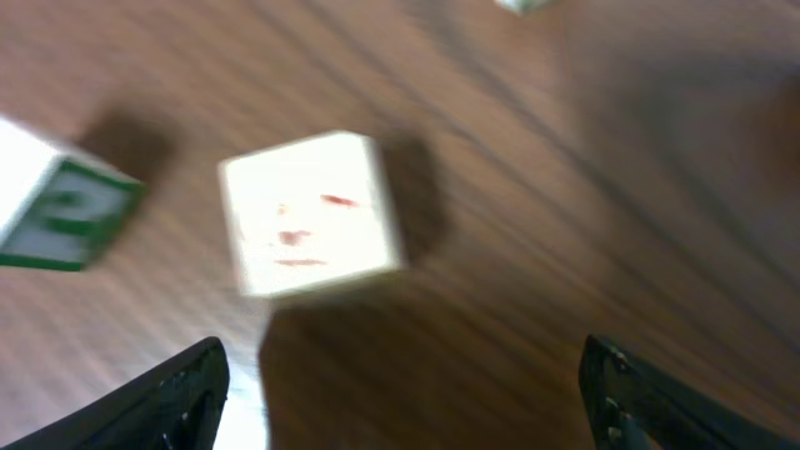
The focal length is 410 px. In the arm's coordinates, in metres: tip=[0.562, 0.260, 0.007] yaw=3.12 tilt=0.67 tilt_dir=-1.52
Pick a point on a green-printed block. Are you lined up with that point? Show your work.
Green-printed block: pixel (56, 205)
Going straight down, the gripper lands at: (398, 366)
Error right in the picture ≈ -0.085 m
Error up in the picture ≈ 0.039 m
Picture right, in the arm's axes = (cos(yaw), sin(yaw)) = (cos(3.12), sin(3.12)) = (-1.000, 0.022)
Picture up, in the arm's axes = (-sin(yaw), cos(yaw)) = (-0.022, -1.000)
Move = error right * picture right + error up * picture up = -0.085 * (-1.000, 0.022) + 0.039 * (-0.022, -1.000) = (0.084, -0.041) m
Target = tip + move = (0.562, 0.260) + (0.084, -0.041) = (0.646, 0.219) m
Distance to move = sqrt(0.084^2 + (-0.041)^2) = 0.093 m
Lined up (within 0.02 m)? 0.093 >= 0.02, so no
